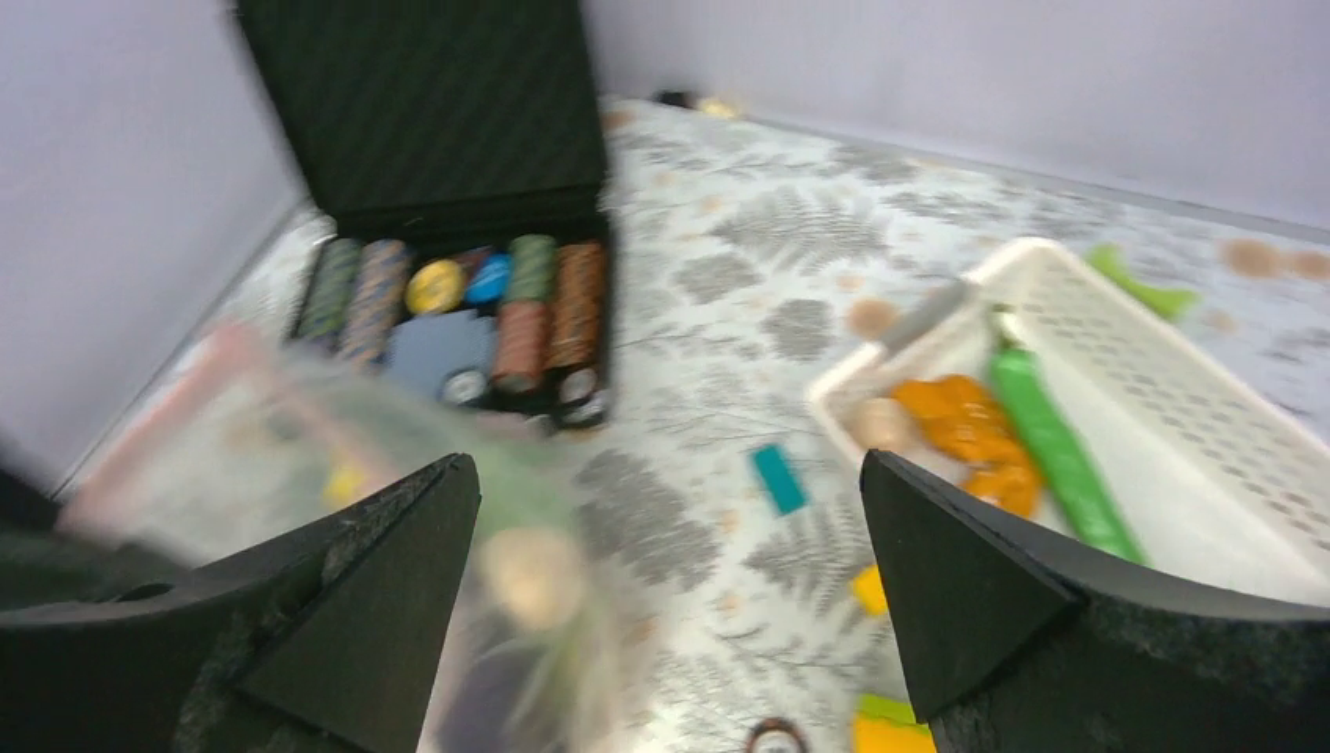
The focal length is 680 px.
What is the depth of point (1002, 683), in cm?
8.7
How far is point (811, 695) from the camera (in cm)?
43.4
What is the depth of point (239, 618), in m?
0.07
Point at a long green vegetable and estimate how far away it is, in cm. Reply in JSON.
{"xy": [1054, 447], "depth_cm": 43.9}
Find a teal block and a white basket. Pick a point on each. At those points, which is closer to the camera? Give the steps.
Teal block: pixel (777, 479), depth ≈ 49.4 cm
White basket: pixel (1208, 471), depth ≈ 44.8 cm
Compare the depths: 44.8 < 49.4
Closer to the camera: white basket
